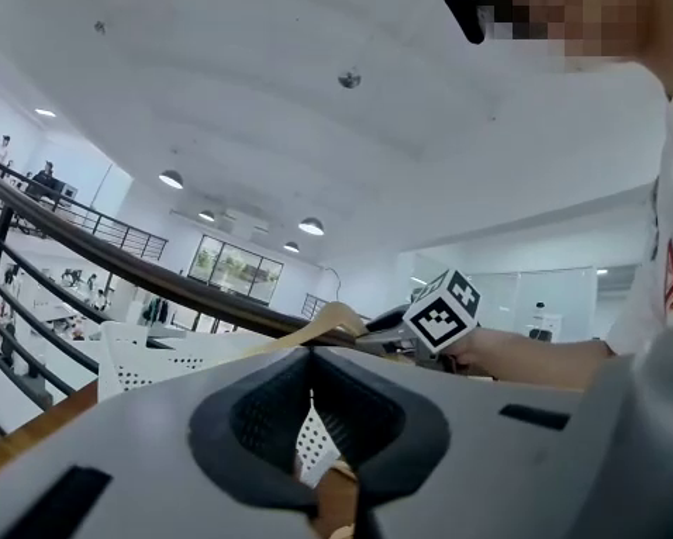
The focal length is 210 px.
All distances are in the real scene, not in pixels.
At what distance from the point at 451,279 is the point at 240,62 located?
361.0cm

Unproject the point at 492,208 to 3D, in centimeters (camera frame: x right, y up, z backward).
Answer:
(157.1, 56.4, -188.0)

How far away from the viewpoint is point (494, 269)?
11.796 feet

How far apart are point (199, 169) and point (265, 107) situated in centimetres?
319.6

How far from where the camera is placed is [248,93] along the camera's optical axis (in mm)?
2512

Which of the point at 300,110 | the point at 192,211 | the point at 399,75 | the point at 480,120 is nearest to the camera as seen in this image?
the point at 399,75

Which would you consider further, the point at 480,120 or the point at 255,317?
the point at 480,120

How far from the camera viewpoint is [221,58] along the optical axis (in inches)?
73.94

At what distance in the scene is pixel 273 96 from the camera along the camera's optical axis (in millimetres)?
2545

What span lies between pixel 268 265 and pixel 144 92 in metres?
5.535

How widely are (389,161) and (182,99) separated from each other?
13.199 ft

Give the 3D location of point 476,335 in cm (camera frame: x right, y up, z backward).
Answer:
(20.5, -9.9, -28.7)

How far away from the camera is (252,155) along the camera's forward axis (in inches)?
160.71

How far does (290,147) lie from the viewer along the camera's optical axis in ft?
12.004

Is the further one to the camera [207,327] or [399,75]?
[207,327]

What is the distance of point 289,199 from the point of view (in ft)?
18.518

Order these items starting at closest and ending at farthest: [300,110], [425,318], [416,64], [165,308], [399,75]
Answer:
[425,318]
[416,64]
[399,75]
[300,110]
[165,308]

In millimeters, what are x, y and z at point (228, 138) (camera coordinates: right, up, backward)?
(-2210, 2728, -3608)

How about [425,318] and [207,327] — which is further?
[207,327]

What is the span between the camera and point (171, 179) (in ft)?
10.361

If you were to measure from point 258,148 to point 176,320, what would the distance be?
673.4 cm

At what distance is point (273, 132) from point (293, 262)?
408.8 centimetres

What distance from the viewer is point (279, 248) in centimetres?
663.9
